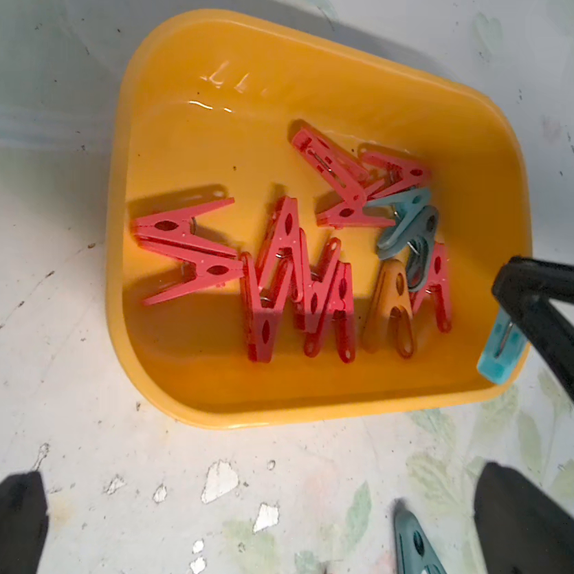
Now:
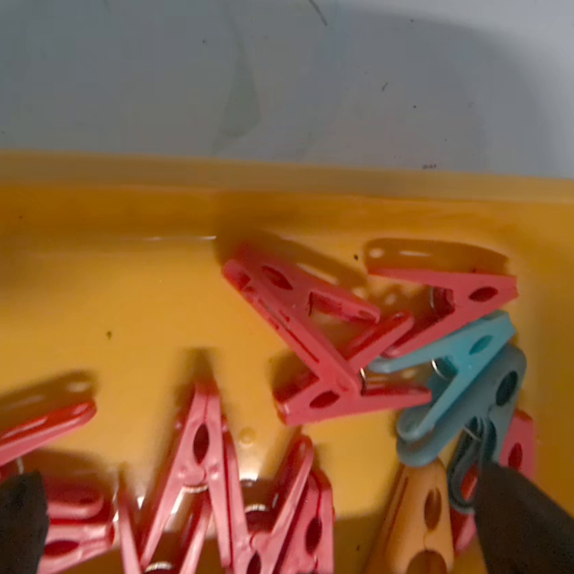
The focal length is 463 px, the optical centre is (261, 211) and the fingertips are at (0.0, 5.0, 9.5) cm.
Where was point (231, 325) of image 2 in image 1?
[293, 174]
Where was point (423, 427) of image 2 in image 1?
[391, 239]
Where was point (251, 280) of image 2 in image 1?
[311, 140]
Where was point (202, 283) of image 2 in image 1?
[280, 149]
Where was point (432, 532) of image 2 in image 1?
[400, 296]
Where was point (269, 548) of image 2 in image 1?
[321, 292]
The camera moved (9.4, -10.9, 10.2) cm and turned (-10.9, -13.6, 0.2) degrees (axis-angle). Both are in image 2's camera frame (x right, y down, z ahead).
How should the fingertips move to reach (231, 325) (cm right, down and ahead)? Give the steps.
In image 1: (293, 174)
Lens distortion: small
Corrected for the turn = (293, 174) rotated by (10.9, 13.6, -0.2) degrees = (411, 78)
Shift in y = 78 - 325 = -247 px
Pixels from centre = 78 - 211 = -133 px
Depth = (focal length * move down - pixels from centre * move ahead) / shift = (463 * (-10.9) - (-133) * 10.2) / (-247) = (-5046.7 - (-1356.6)) / (-247) = -3690.1 / (-247) = 14.9 cm
Right of the camera ≈ -1.0 cm
Down from the camera ≈ 3.4 cm
From the fingertips = (right, down, depth) - fingertips = (-1.0, 3.4, 14.9) - (0.0, 5.0, 9.5) = (-1.0, -1.6, 5.4) cm
Between the fingers? no
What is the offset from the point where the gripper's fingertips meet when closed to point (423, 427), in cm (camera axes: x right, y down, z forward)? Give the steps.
In image 1: (391, 239)
Lens distortion: small
Corrected for the turn = (391, 239) rotated by (10.9, 13.6, -0.2) degrees = (522, 148)
Shift in y = 148 - 427 = -279 px
Pixels from centre = 148 - 211 = -63 px
Depth = (focal length * move down - pixels from centre * move ahead) / shift = (463 * (-10.9) - (-63) * 10.2) / (-279) = (-5046.7 - (-642.6)) / (-279) = -4404.1 / (-279) = 15.8 cm
Right of the camera ≈ 5.5 cm
Down from the camera ≈ 6.9 cm
From the fingertips = (right, down, depth) - fingertips = (5.5, 6.9, 15.8) - (0.0, 5.0, 9.5) = (5.5, 1.9, 6.3) cm
Between the fingers? no
